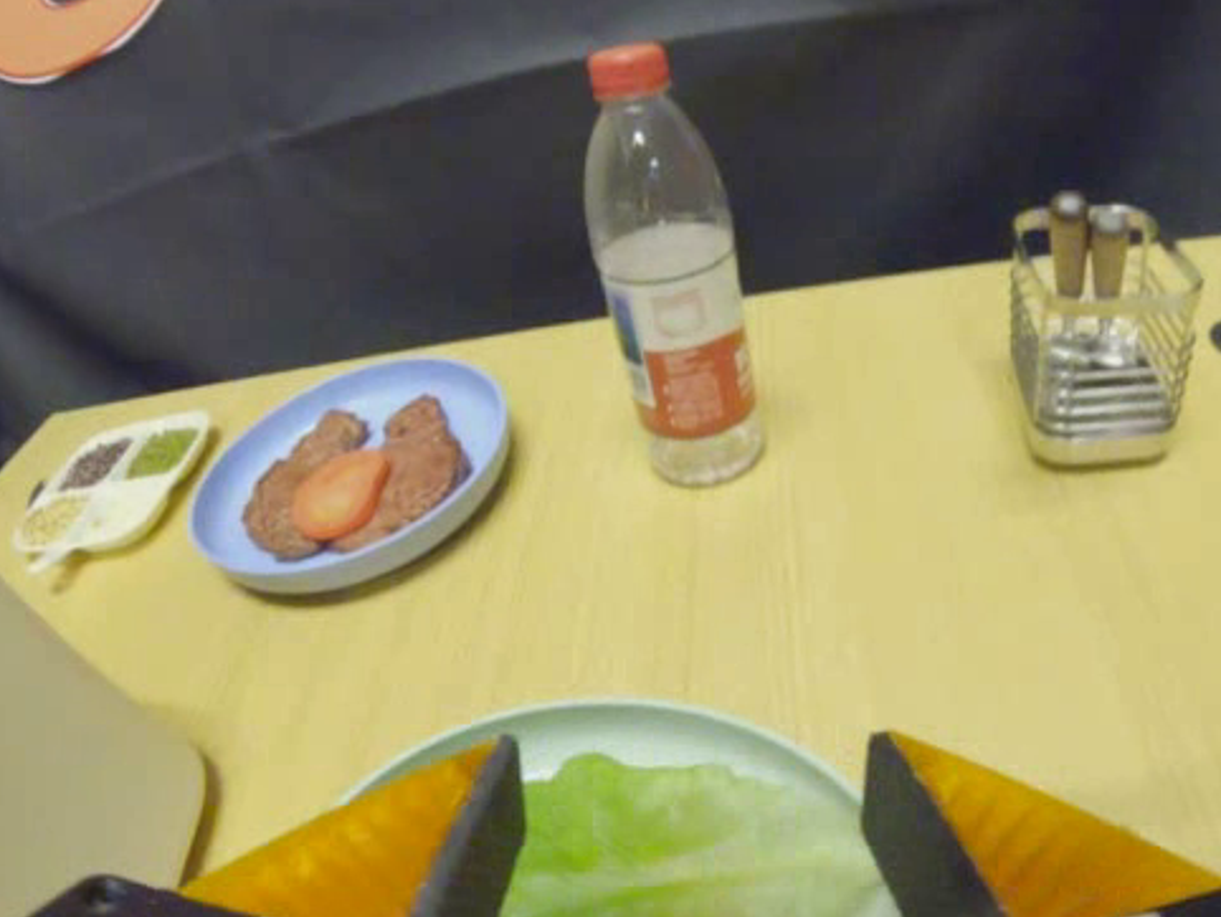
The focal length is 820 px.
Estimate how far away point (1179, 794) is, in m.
0.210
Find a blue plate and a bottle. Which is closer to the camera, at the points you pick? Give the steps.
Blue plate: pixel (376, 388), depth ≈ 55.0 cm
Bottle: pixel (657, 206), depth ≈ 34.2 cm
Comparison: 34.2 < 55.0
Closer: bottle
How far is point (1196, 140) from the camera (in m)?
0.640
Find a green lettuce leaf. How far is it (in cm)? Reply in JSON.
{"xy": [690, 865], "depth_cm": 21.4}
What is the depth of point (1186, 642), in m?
0.269
